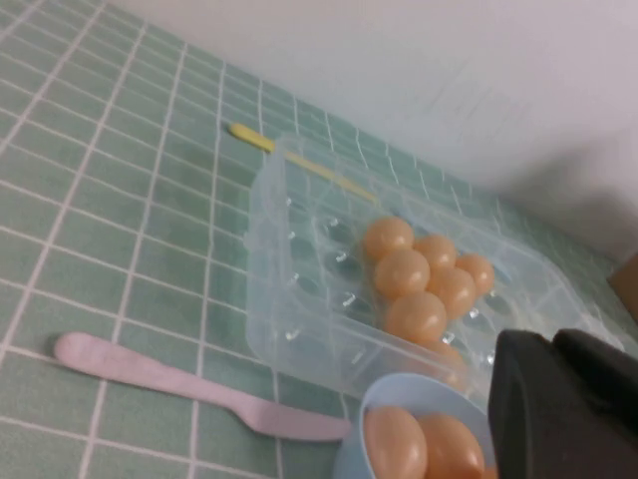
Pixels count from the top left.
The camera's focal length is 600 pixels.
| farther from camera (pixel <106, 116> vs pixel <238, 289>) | pixel <106, 116> |
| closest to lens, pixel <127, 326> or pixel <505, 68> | pixel <127, 326> |
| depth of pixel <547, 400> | 8.7 centimeters |
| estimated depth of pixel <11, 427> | 25.3 centimeters |
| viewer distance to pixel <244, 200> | 48.2 centimeters |
